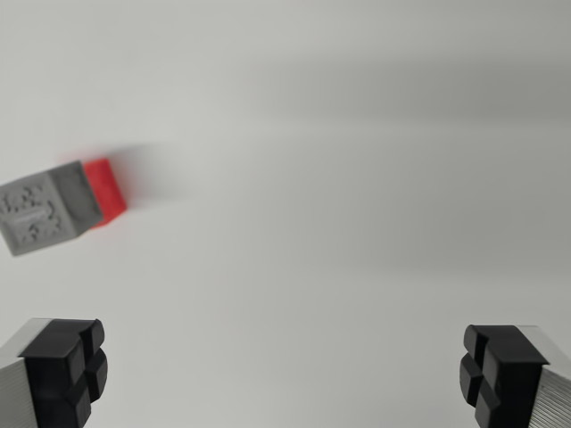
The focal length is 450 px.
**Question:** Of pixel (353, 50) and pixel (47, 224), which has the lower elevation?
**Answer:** Pixel (353, 50).

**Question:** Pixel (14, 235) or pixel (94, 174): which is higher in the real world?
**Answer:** Pixel (14, 235).

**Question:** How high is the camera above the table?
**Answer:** Approx. 43.1 centimeters.

